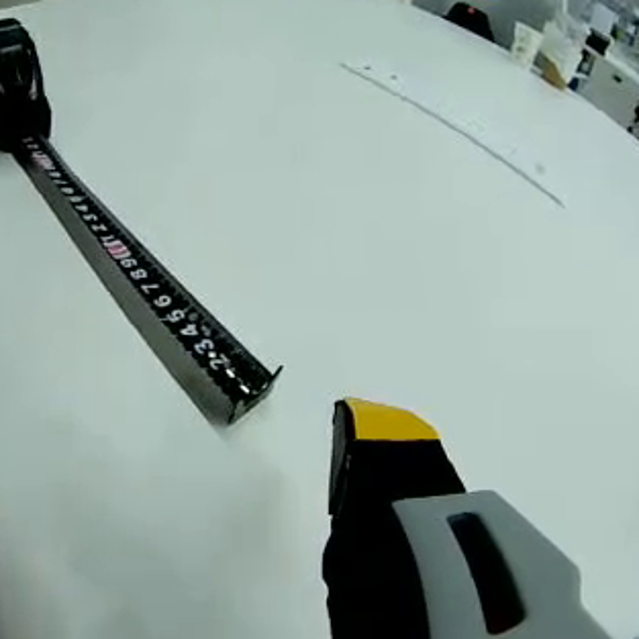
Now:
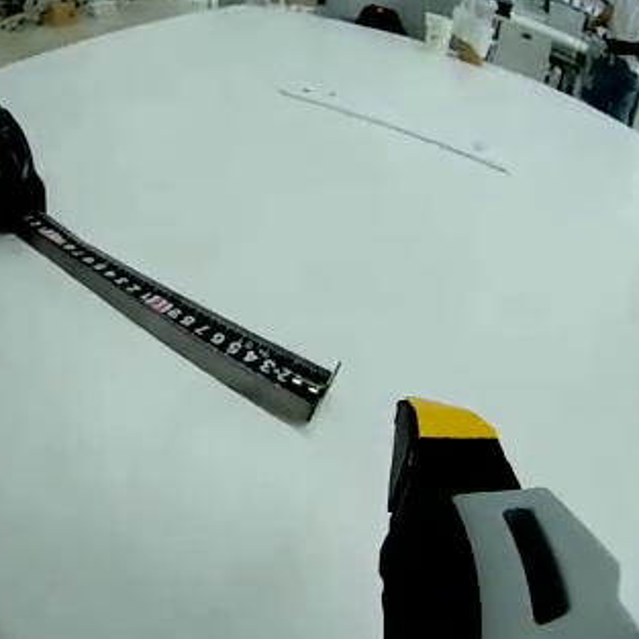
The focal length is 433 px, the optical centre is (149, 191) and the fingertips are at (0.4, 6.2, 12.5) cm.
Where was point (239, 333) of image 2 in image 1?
[187, 301]
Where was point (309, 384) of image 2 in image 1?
[241, 381]
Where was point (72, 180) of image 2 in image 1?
[87, 111]
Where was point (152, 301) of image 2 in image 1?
[111, 244]
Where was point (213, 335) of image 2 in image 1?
[158, 297]
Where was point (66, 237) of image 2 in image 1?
[56, 164]
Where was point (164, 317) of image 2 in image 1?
[116, 265]
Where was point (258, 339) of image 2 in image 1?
[204, 313]
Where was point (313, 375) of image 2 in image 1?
[250, 372]
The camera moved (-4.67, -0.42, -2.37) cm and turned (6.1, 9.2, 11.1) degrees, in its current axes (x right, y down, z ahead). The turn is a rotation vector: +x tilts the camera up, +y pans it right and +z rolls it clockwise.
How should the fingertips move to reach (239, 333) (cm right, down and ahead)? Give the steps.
Same point in image 1: (187, 301)
Lens distortion: small
With the camera's turn undone = (187, 301) rotated by (-6.1, -9.2, -11.1) degrees = (143, 348)
Shift in x = 143 - 239 = -96 px
Pixels from centre = 143 - 149 = -6 px
Depth = (focal length · move right - pixels from centre · move ahead) / shift = (433 · (-4.67) - (-6) · (-2.37)) / (-96) = (-2022.11 - 14.22) / (-96) = -2036.33 / (-96) = 21.2 cm
Right of the camera ≈ 4.6 cm
Down from the camera ≈ 7.3 cm
From the fingertips = (right, down, depth) - fingertips = (4.6, 7.3, 21.2) - (0.4, 6.2, 12.5) = (4.2, 1.1, 8.7) cm
Is that point where the fingertips would close? no
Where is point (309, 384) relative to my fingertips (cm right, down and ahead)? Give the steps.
Same point in image 1: (241, 381)
Lens distortion: too large to triangulate
Estimated depth ≈ 17.6 cm
Right of the camera ≈ 7.4 cm
Down from the camera ≈ 8.9 cm
From the fingertips = (right, down, depth) - fingertips = (7.4, 8.9, 17.6) - (0.4, 6.2, 12.5) = (7.0, 2.7, 5.1) cm
Is that point where the fingertips would close? no
